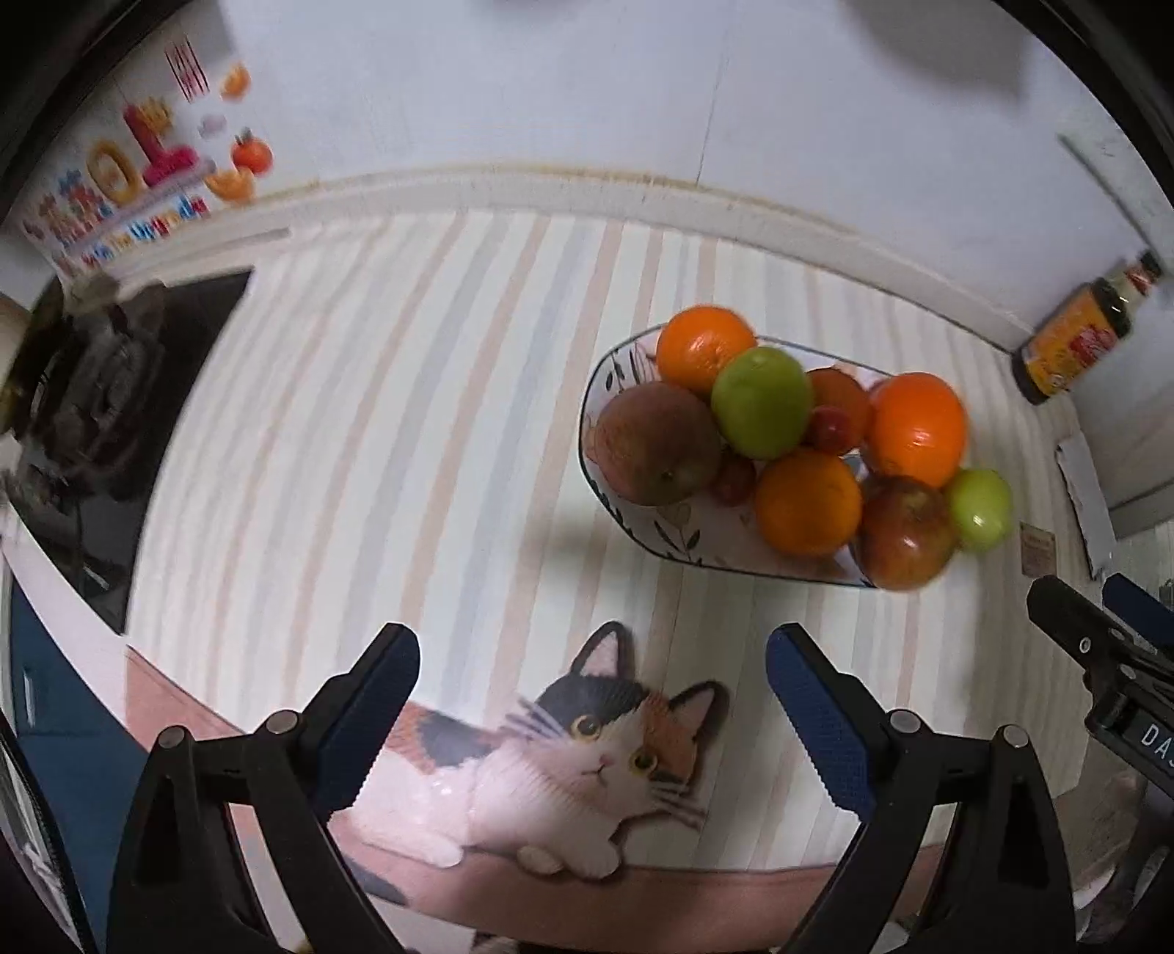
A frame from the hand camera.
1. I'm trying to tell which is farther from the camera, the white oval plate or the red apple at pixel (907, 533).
white oval plate
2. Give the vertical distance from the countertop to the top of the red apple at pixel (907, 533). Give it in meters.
0.077
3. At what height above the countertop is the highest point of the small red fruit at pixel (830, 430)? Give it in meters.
0.067
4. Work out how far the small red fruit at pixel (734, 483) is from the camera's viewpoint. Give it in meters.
0.238
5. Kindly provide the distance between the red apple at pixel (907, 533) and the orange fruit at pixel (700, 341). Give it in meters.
0.152
